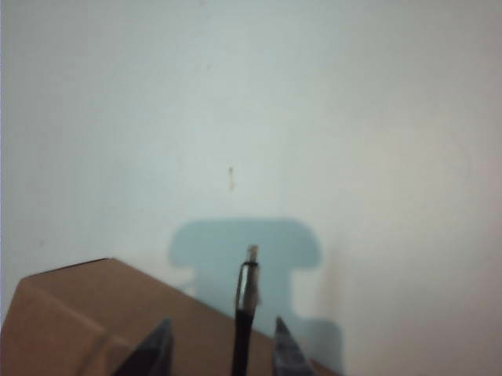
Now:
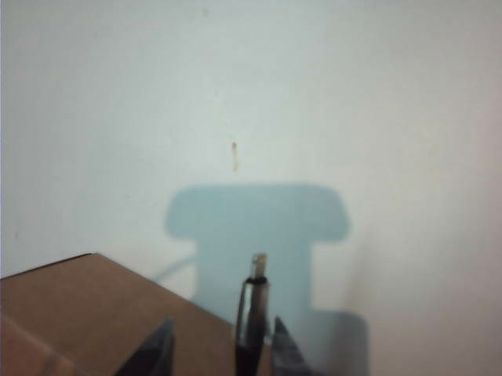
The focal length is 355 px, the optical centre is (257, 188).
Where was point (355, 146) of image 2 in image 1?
[328, 173]
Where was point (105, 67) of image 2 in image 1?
[127, 104]
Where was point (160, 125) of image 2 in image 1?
[172, 152]
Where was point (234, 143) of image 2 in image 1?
[230, 168]
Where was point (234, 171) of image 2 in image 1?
[232, 190]
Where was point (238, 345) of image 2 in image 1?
[236, 314]
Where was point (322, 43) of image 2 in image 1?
[303, 93]
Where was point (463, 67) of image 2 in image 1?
[408, 115]
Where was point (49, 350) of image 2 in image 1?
[88, 324]
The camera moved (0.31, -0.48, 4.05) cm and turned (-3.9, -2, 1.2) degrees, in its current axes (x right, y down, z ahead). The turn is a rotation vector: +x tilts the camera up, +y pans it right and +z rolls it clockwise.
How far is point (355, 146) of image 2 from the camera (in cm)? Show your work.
Match in image 1: (328, 173)
Lens distortion: small
With the camera's turn undone = (328, 173) rotated by (3.9, 2, -1.2) degrees = (341, 147)
Parallax in x = 341 − 355 = -14 px
Pixels from centre = 341 − 257 = 84 px
Depth = (focal length × move right − pixels from centre × move ahead) ÷ parallax = (355 × 0.31 − 84 × 4.05) ÷ (-14) = (110.05 − 340.2) ÷ (-14) = -230.15 ÷ (-14) = 16.4 cm
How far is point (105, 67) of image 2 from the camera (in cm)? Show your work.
Match in image 1: (127, 104)
Lens distortion: small
With the camera's turn undone = (127, 104) rotated by (3.9, 2, -1.2) degrees = (137, 82)
Parallax in x = 137 − 105 = 32 px
Pixels from centre = 137 − 257 = -120 px
Depth = (focal length × move right − pixels from centre × move ahead) ÷ parallax = (355 × 0.31 − (-120) × 4.05) ÷ 32 = (110.05 − (-486)) ÷ 32 = 596.05 ÷ 32 = 18.6 cm
